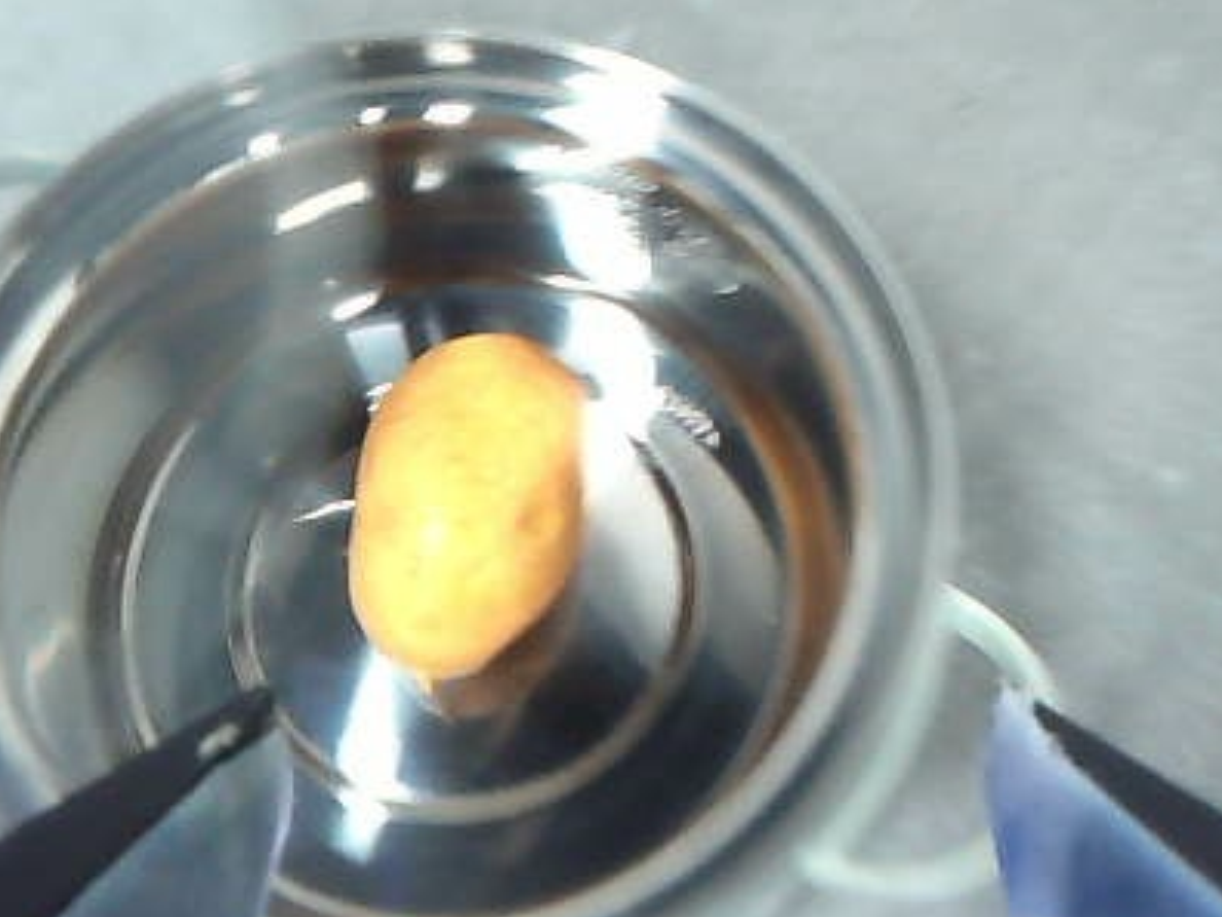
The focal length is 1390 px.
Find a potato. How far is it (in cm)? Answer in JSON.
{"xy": [467, 489], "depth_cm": 33.4}
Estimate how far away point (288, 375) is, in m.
0.397
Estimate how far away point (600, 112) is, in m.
0.329
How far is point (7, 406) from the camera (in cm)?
33.2
